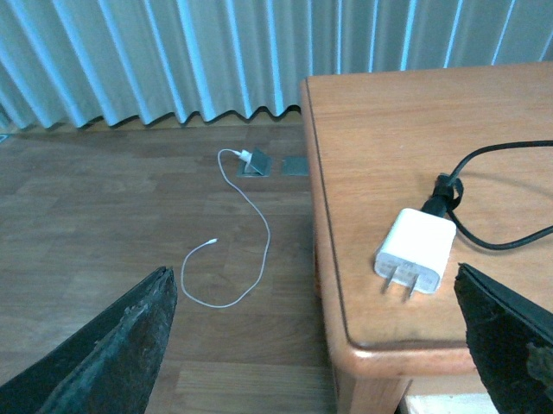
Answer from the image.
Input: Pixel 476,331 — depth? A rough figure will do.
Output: 9 cm.
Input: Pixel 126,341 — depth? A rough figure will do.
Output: 8 cm.
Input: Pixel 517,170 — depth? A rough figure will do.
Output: 30 cm.
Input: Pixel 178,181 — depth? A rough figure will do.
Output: 124 cm.
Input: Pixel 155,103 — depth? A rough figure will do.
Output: 153 cm.
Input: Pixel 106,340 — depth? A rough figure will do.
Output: 7 cm.
